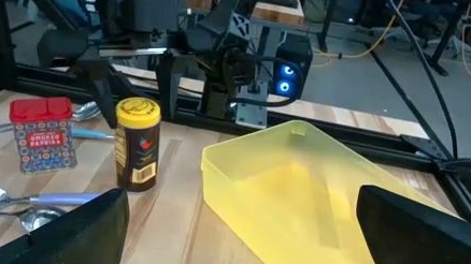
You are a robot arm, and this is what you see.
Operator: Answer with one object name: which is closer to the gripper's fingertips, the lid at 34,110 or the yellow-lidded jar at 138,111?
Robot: the yellow-lidded jar
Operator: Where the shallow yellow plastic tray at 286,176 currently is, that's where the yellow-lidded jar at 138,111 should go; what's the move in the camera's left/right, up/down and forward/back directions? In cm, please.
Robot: right by 18.1 cm, then down by 8.0 cm, then forward by 12.8 cm
